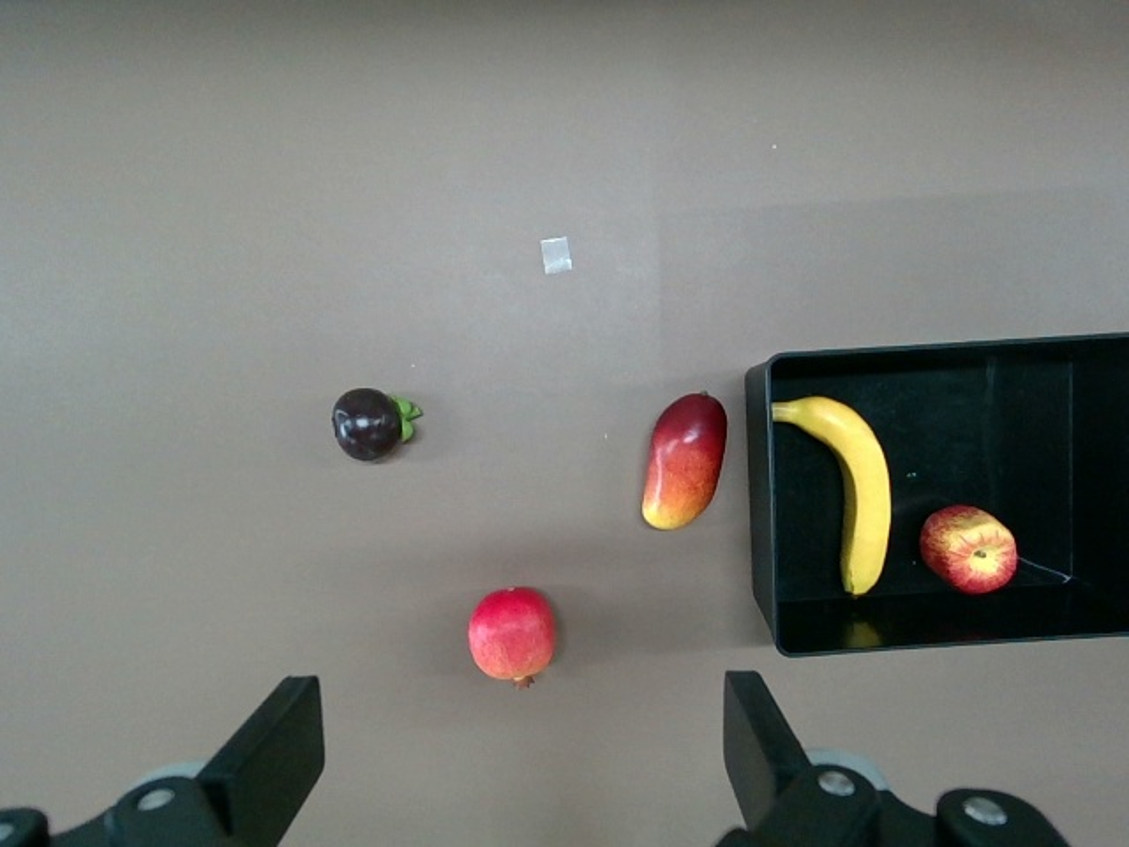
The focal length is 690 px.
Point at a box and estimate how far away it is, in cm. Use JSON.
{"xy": [1006, 427], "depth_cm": 62.6}
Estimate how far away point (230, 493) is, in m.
0.63
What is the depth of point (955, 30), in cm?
59.6
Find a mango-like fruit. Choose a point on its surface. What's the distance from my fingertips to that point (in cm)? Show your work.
Where the fingertips would meet: at (527, 689), depth: about 16.4 cm
Mango-like fruit: at (688, 440), depth: about 57.1 cm
Ahead = object depth - fingertip depth = 57.1 - 16.4 = 40.7 cm
Right of the fingertips: about 10.9 cm
Down from the fingertips: about -5.5 cm
Straight-line distance = sqrt(ahead^2 + right^2 + down^2) = sqrt(40.7^2 + 10.9^2 + (-5.5)^2) = 42.5 cm
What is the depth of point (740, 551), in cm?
63.5
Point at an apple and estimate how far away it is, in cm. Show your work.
Location: (971, 551)
Edges: (941, 576), (998, 520)
Apparent size = sqrt((998 - 941)^2 + (576 - 520)^2) = 80 px
True size: about 6.6 cm
Distance from the camera = focal length * true size / apparent size = 690 * 6.6 / 80 = 56.9 cm
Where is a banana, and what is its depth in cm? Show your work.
Location: (824, 419)
Edges: (812, 396), (883, 565)
Apparent size = sqrt((883 - 812)^2 + (565 - 396)^2) = 183 px
True size: about 16.2 cm
Distance from the camera = focal length * true size / apparent size = 690 * 16.2 / 183 = 61.1 cm
